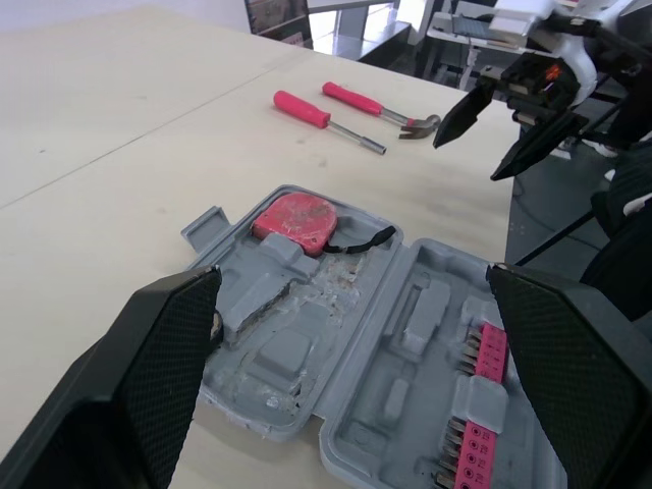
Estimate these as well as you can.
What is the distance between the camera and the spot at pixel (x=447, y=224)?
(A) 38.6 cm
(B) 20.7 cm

A

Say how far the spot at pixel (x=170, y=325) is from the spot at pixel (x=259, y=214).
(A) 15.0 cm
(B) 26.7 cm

B

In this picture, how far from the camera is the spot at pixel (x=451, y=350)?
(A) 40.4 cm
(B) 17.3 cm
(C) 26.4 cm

C

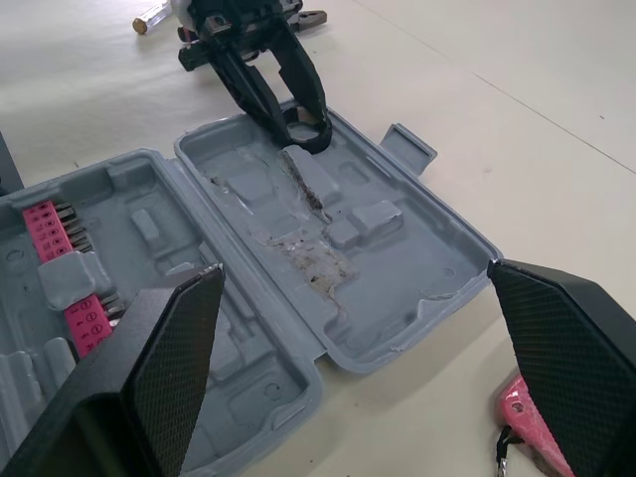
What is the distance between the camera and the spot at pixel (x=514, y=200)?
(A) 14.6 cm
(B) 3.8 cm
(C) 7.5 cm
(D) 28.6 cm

D

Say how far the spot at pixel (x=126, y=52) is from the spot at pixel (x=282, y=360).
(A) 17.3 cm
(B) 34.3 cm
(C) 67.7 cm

B

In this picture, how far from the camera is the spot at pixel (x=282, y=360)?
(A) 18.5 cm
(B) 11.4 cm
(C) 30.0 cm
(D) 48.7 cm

A

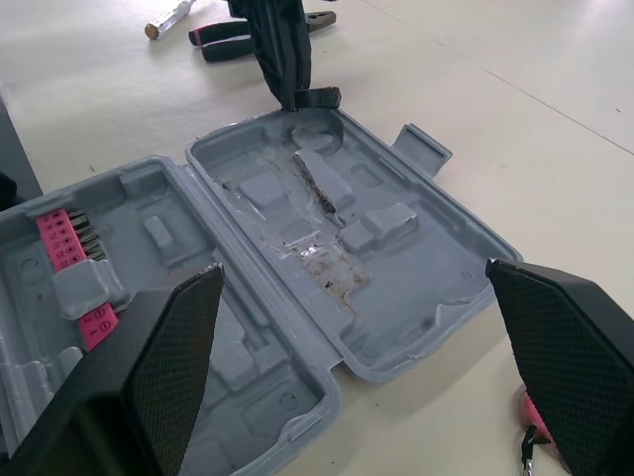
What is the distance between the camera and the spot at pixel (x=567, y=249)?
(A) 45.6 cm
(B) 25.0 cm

B

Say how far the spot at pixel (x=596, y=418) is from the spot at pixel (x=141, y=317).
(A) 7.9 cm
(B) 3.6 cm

A

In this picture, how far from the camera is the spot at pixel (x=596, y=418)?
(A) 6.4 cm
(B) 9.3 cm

A

